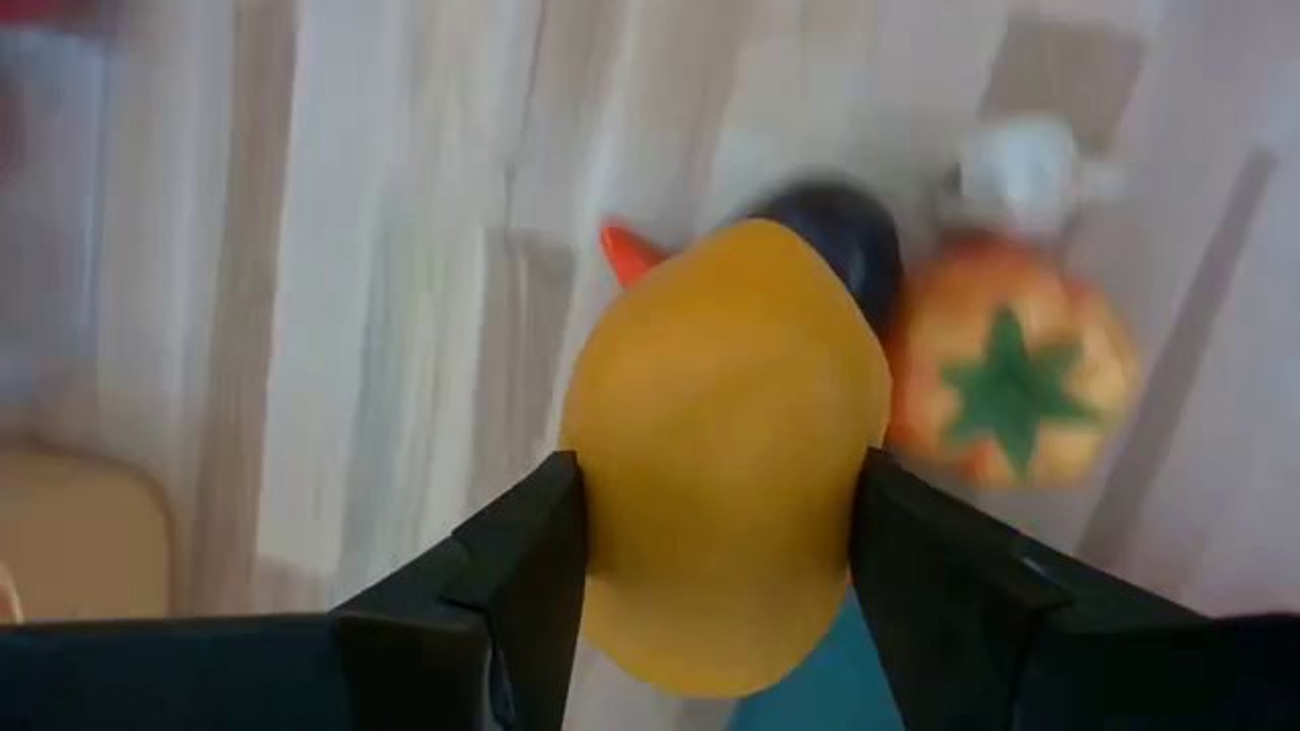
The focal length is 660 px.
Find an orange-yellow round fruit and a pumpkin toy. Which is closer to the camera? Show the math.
Orange-yellow round fruit: at (728, 399), depth: about 9.2 cm
Pumpkin toy: at (1012, 364), depth: about 18.9 cm
Compare the depths: 9.2 < 18.9
Closer to the camera: orange-yellow round fruit
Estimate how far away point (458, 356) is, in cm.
28.2
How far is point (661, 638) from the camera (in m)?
0.10
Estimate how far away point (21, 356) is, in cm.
31.3
